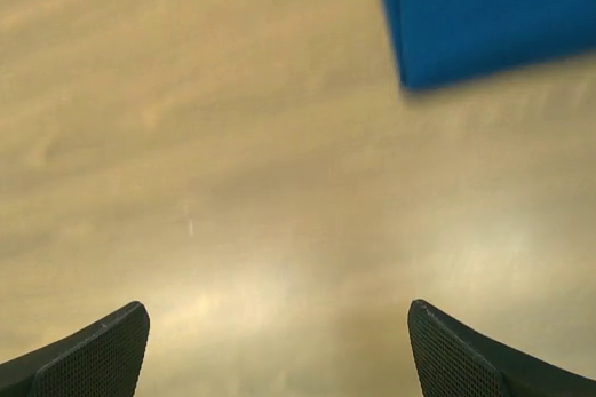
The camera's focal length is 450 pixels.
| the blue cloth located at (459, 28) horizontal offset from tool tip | 107 millimeters to the right |
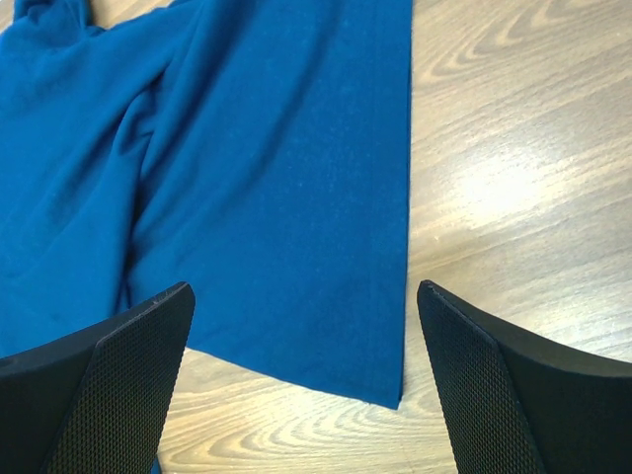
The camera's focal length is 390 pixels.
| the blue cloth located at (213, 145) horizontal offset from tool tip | 81 millimeters to the left |
